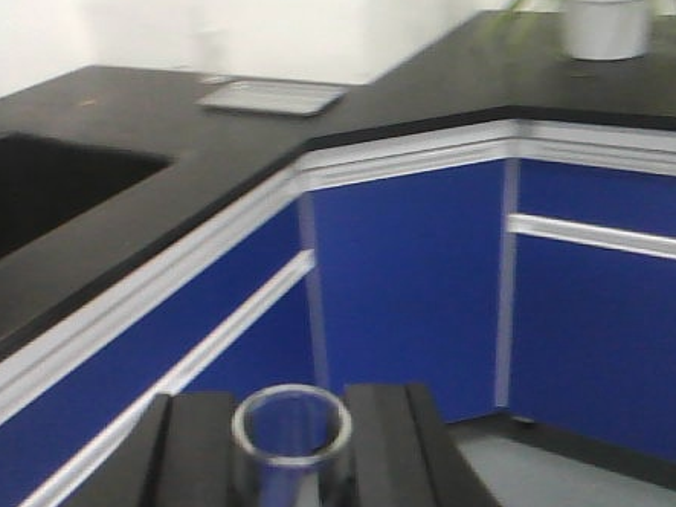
Between the spot at pixel x=202, y=359 and the spot at pixel x=278, y=106, which is nearer the lens? -> The spot at pixel x=202, y=359
distance from camera to the spot at pixel x=469, y=71? (in m) A rough figure will do. -> 1.5 meters
Give me the range from the camera to the spot at pixel x=151, y=115. (in m) A rough figure will do. -> 1.3 meters
From where this photo was taken, how far away is the spot at pixel x=165, y=11? (in m) A rough figure will do. -> 1.5 meters
Distance from the spot at pixel x=165, y=11 to the spot at pixel x=202, y=359? (in m) A rough figure will do. -> 0.8 meters
